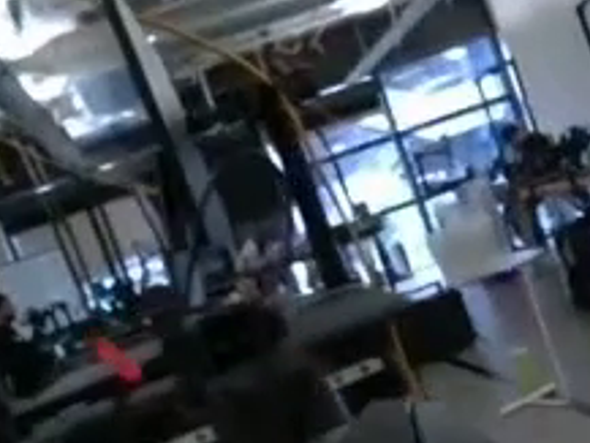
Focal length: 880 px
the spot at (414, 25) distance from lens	5.51 meters
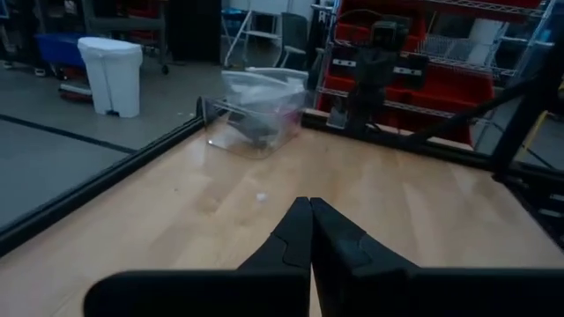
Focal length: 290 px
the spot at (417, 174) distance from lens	0.65 meters
